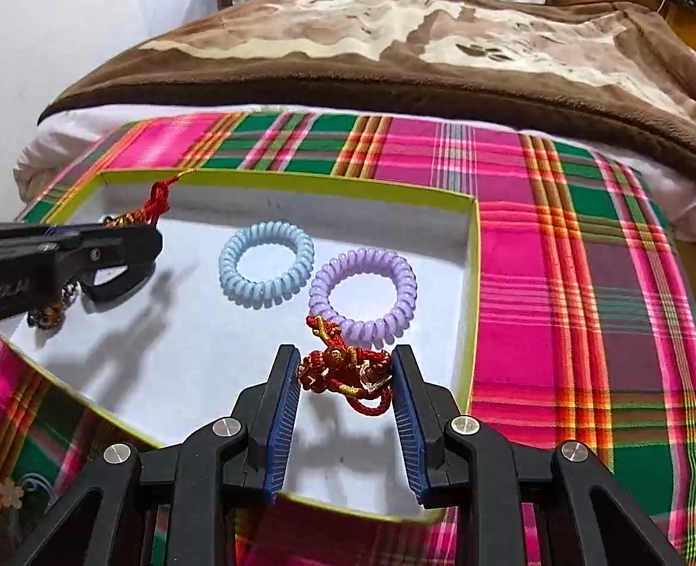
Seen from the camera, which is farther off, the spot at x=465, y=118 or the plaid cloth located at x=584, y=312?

The spot at x=465, y=118

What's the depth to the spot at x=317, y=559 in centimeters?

10.6cm

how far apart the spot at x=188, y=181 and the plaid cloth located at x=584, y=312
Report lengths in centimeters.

24.6cm

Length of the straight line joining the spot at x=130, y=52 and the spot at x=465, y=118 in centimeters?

79.8cm

